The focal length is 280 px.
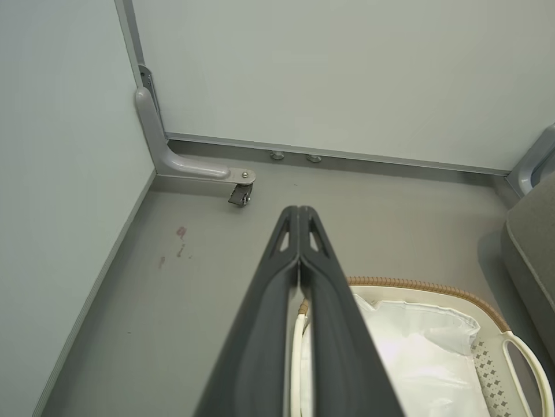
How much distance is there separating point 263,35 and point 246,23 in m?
0.037

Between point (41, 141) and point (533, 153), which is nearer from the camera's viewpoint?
point (41, 141)

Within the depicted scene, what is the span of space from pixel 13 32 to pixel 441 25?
623 millimetres

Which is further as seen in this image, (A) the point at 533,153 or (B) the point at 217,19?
(A) the point at 533,153

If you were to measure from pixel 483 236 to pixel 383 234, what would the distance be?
26.6cm

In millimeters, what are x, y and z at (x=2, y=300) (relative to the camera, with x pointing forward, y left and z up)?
(272, 262, -88)

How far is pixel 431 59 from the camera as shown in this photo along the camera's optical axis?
536 millimetres

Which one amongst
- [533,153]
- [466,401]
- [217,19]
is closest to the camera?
[466,401]

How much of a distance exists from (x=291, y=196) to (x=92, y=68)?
461 millimetres

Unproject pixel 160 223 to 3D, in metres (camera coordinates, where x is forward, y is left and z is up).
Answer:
(0.613, 0.246, -0.031)

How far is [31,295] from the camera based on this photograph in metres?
0.307

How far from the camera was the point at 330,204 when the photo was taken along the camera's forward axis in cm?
69.6

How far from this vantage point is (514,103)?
594 mm

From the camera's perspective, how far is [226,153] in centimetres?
78.2

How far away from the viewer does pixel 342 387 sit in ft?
0.169

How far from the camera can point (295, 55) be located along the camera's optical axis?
0.543 m

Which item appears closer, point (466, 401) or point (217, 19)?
point (466, 401)

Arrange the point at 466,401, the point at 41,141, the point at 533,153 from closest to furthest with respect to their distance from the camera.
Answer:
the point at 41,141 → the point at 466,401 → the point at 533,153

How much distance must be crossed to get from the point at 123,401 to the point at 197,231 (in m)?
0.306

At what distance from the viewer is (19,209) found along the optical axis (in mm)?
281

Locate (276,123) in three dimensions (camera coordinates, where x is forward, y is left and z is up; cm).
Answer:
(65.8, 0.0, 20.0)

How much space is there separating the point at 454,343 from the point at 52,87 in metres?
0.623

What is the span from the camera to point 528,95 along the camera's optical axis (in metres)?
0.579
